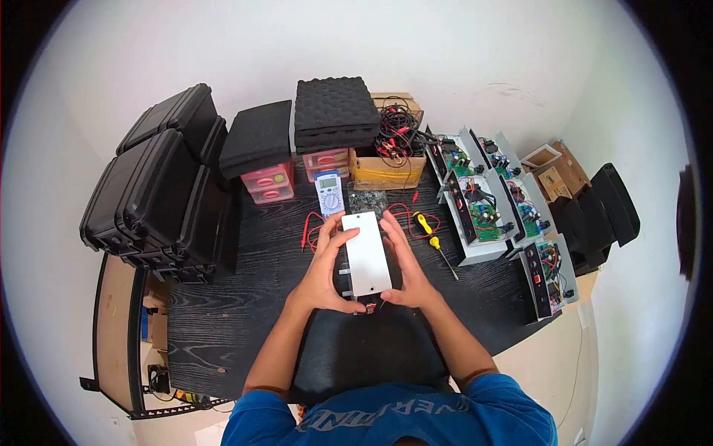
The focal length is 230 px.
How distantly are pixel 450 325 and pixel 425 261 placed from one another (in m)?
0.23

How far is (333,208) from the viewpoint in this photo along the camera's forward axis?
601 mm

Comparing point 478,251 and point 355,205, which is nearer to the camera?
point 478,251

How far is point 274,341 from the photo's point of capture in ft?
1.17

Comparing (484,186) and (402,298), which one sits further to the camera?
(484,186)

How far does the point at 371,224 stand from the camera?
38.8cm

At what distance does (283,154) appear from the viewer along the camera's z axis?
1.714ft

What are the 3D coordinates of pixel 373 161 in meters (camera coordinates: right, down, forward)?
(0.069, -0.161, 0.584)

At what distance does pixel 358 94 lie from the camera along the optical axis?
0.54m

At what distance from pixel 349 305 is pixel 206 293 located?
0.44m

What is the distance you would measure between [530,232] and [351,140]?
58.5cm

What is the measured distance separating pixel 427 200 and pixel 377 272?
401 mm

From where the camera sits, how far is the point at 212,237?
18.00 inches

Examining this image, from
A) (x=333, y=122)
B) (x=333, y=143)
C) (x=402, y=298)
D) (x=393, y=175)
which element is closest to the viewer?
(x=402, y=298)

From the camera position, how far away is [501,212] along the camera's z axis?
0.53 metres

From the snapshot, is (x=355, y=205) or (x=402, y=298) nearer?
(x=402, y=298)

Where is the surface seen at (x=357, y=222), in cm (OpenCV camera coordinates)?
(1.7, 0.1, 39.2)

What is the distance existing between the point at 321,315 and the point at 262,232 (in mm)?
288

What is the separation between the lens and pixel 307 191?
2.303 feet

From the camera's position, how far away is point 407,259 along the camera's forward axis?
1.206 feet

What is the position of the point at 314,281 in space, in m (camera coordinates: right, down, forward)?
(-0.055, 0.099, 0.368)

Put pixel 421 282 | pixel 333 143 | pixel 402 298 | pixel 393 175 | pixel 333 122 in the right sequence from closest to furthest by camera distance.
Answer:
pixel 402 298
pixel 421 282
pixel 333 122
pixel 333 143
pixel 393 175

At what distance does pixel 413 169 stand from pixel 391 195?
11.4 centimetres
